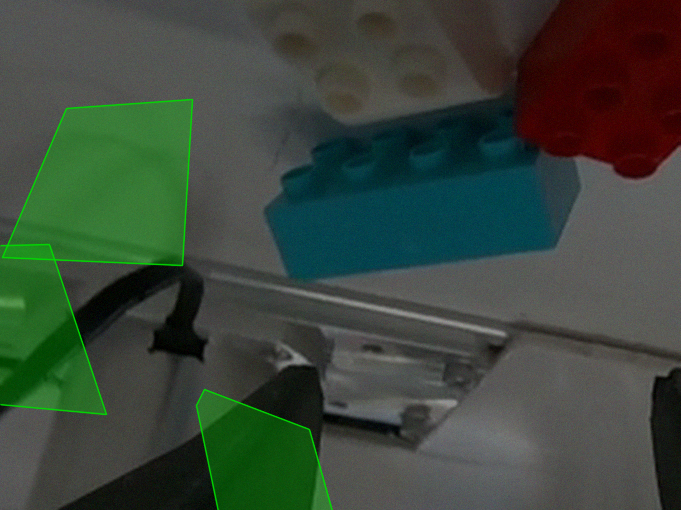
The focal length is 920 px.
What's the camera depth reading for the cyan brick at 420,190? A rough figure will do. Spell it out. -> nineteen centimetres
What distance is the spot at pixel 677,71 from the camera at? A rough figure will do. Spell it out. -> fifteen centimetres
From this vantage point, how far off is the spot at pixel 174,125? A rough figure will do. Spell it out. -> twenty-three centimetres
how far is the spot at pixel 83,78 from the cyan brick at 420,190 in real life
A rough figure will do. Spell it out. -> eight centimetres
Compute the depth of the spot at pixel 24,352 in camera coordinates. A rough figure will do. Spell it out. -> thirty centimetres
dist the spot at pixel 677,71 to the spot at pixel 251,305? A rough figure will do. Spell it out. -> seventeen centimetres
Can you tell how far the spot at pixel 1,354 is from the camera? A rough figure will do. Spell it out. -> thirty centimetres
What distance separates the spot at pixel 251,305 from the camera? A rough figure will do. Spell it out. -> thirty centimetres
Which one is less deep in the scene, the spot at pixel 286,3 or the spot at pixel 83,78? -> the spot at pixel 286,3
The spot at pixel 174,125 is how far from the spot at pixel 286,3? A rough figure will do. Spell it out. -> eight centimetres
